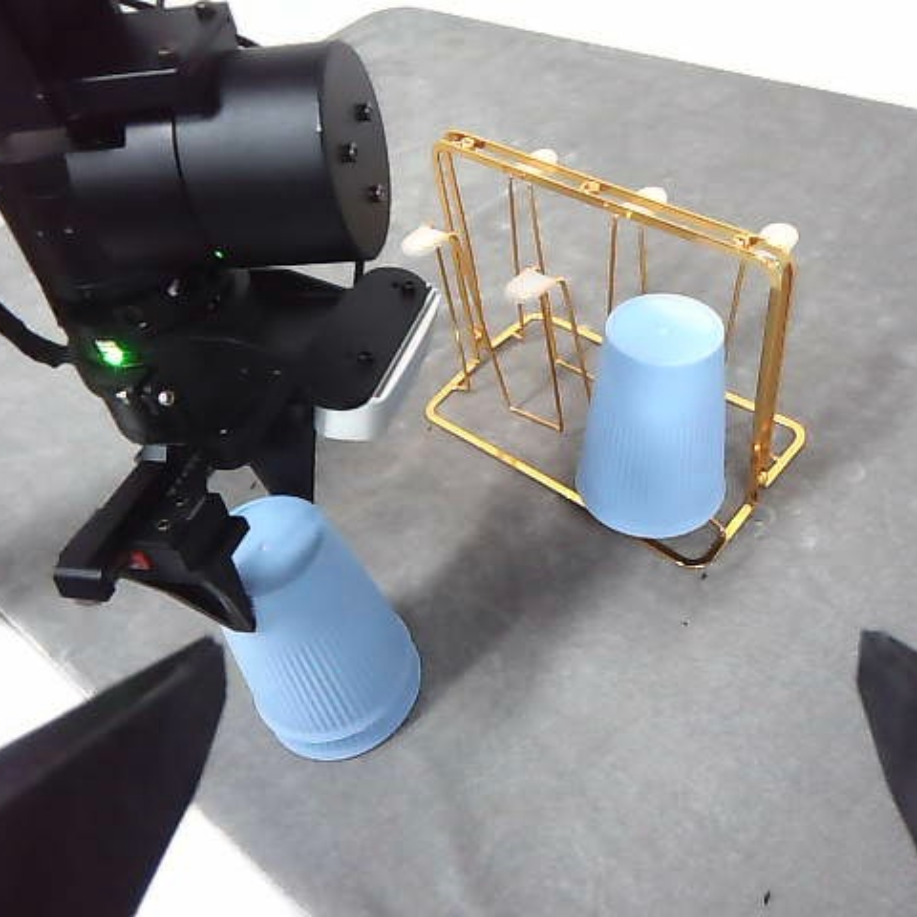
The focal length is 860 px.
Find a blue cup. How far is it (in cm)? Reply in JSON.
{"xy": [327, 663], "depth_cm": 38.9}
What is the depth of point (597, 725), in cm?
43.4
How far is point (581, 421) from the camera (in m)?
0.575
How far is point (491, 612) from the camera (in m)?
0.486
